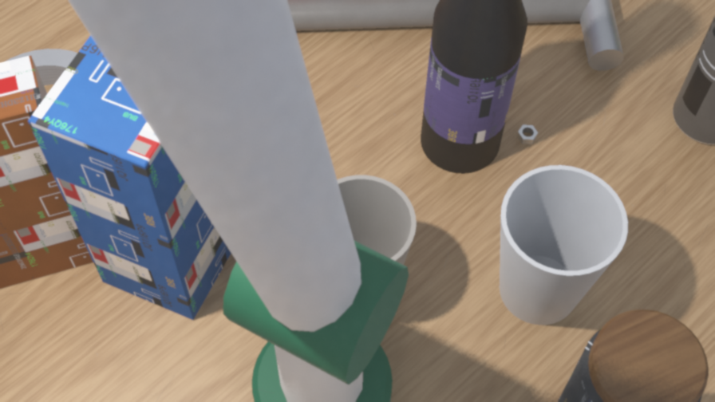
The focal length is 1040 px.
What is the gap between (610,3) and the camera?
0.822m

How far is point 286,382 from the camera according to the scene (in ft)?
1.992

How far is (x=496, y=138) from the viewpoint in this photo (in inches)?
29.26

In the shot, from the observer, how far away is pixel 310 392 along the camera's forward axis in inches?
23.53

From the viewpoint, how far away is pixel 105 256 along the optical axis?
67.3cm

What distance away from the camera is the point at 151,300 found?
70.7cm

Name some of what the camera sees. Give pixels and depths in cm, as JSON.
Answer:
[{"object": "box", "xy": [126, 190], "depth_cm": 57.1}, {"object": "cup", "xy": [556, 237], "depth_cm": 70.7}, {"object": "nut", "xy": [528, 130], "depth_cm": 78.2}]

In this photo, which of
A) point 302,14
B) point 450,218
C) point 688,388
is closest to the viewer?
point 688,388

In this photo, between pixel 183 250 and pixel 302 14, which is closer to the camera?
pixel 183 250

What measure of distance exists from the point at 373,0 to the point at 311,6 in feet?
0.159

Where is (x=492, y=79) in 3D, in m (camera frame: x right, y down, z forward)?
(0.087, -0.078, 0.669)

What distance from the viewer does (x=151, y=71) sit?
0.258m

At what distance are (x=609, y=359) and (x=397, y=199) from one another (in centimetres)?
17.5

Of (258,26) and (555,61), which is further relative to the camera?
(555,61)

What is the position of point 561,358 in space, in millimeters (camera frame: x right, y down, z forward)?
(136, 105, 694)

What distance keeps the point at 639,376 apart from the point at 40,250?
0.392 metres

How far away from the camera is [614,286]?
28.37 inches

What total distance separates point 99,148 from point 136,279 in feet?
0.537
